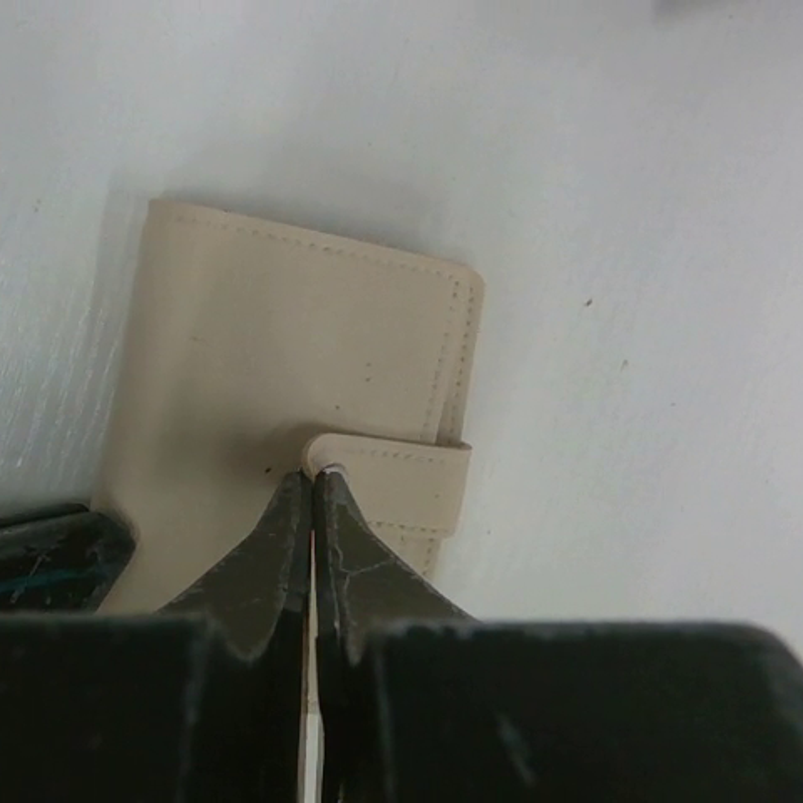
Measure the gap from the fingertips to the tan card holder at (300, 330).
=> 3.2 cm away.
